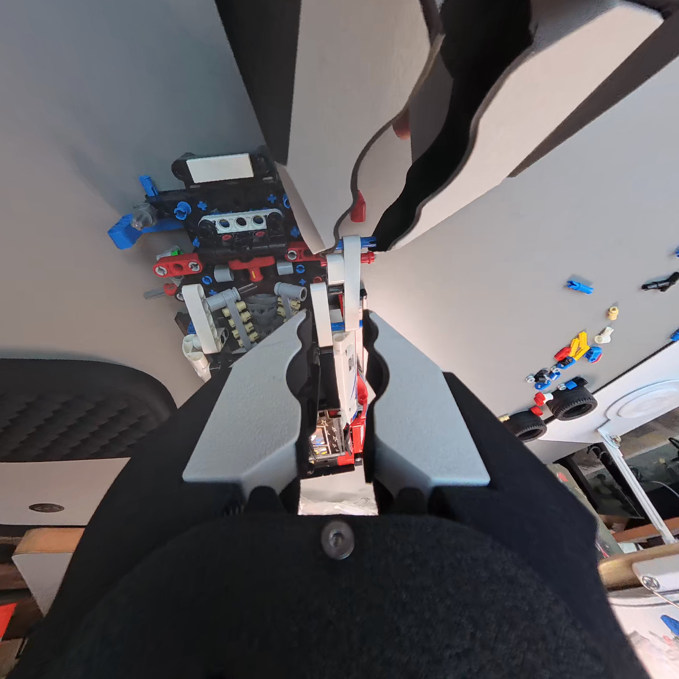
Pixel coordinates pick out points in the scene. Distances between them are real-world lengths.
The point at (314, 441) lies at a distance from the point at (667, 77) of about 26.6 cm.
Of the point at (568, 484) and the point at (314, 441), the one in front from the camera's view is the point at (314, 441).
Between the point at (199, 321) and the point at (448, 444), the nearer to the camera turns out to be the point at (448, 444).
From the viewpoint of this photo, the point at (70, 65) is 10.8 cm away.
